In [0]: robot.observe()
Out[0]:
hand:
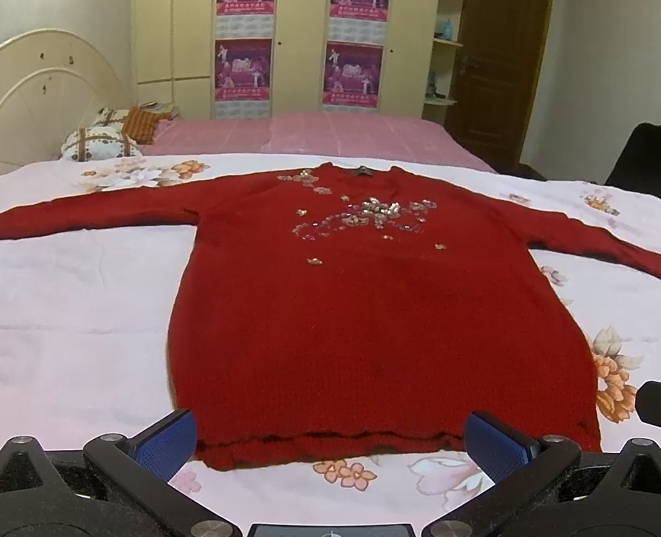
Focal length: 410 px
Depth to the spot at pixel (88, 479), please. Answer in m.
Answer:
0.076 meters
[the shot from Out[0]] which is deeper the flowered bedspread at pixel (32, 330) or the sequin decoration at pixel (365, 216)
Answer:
the sequin decoration
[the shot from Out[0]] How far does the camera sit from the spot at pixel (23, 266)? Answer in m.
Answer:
0.419 meters
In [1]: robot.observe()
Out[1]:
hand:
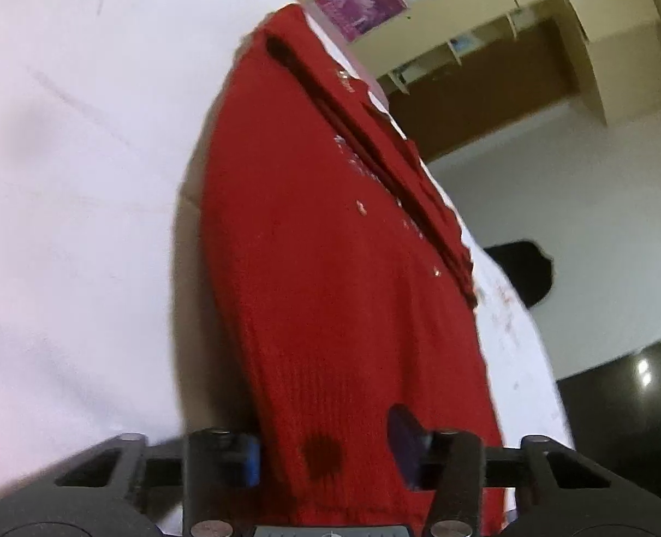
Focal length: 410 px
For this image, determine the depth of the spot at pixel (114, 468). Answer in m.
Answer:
0.069 meters
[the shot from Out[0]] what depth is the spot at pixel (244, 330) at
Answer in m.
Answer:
0.356 meters
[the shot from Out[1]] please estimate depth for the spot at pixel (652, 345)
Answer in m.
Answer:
1.606 meters
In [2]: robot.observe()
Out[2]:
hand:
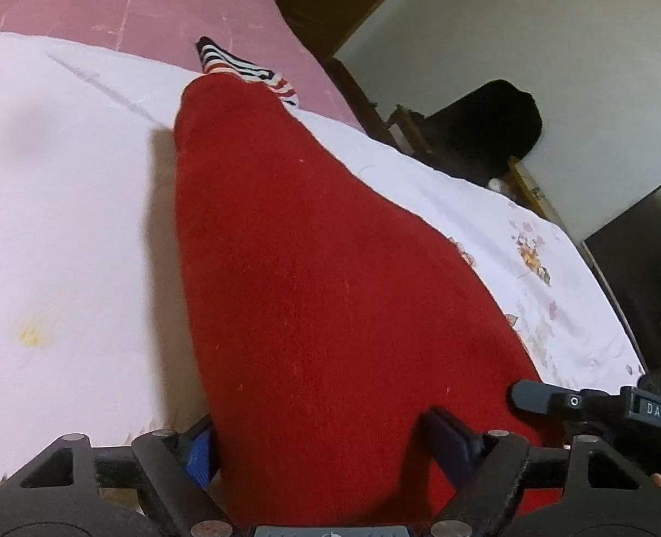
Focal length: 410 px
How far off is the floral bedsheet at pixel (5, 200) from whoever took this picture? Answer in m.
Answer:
0.133 meters
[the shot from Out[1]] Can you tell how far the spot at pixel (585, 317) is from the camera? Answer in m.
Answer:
2.210 meters
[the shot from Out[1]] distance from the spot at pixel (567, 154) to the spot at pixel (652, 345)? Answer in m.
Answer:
1.898 meters
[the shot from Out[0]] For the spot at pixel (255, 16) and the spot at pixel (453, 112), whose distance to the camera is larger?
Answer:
the spot at pixel (453, 112)
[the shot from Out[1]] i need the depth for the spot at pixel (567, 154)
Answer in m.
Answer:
2.909 meters
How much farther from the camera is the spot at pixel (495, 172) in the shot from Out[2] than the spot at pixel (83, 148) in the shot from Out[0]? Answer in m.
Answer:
0.707 meters
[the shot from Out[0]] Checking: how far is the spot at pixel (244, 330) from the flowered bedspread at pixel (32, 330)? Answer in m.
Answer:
0.227 meters
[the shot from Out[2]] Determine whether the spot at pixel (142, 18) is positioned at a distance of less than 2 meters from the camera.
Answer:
yes
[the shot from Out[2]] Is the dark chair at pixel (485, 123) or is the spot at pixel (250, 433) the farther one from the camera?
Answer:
the dark chair at pixel (485, 123)
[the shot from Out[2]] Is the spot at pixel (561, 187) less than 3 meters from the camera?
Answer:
yes
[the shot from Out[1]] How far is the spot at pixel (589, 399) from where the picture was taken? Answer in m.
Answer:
1.697 meters
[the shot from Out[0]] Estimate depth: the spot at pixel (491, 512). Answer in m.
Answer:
0.062 meters
